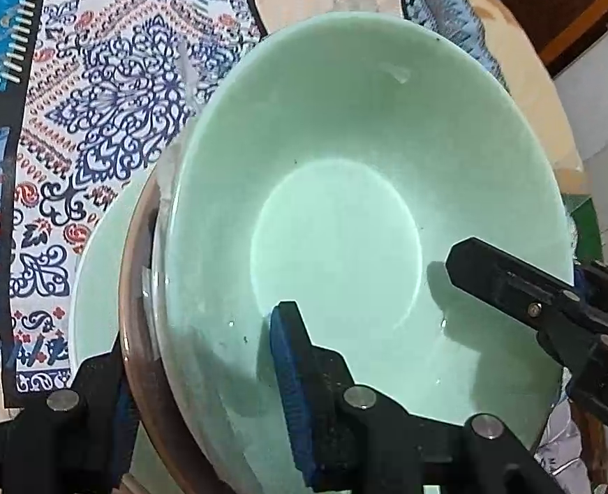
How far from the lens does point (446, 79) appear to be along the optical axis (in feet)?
0.442

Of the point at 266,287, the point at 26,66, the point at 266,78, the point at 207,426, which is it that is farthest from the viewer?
the point at 26,66

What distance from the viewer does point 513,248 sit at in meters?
0.155

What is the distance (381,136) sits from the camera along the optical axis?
0.150 metres

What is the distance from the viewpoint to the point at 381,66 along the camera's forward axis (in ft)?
0.421

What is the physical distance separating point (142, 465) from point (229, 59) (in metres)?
0.236

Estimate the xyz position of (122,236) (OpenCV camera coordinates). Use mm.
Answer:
(-72, -3, 161)

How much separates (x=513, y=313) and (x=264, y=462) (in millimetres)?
94

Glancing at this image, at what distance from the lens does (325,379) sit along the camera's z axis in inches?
3.54

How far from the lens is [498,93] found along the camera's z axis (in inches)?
5.33

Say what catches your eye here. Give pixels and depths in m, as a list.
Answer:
- mint-green bowl (352,247): 0.152 m
- brown-rimmed plate (137,317): 0.086 m

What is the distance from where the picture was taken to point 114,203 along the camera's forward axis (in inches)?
6.45

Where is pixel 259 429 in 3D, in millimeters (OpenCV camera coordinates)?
(-10, 50, 109)

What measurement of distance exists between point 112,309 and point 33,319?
5.1 centimetres

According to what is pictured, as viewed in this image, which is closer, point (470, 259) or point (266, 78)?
point (266, 78)

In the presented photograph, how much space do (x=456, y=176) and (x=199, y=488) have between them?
137 mm

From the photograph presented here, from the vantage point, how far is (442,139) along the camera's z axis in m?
0.151

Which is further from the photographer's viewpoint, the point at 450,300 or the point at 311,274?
the point at 450,300
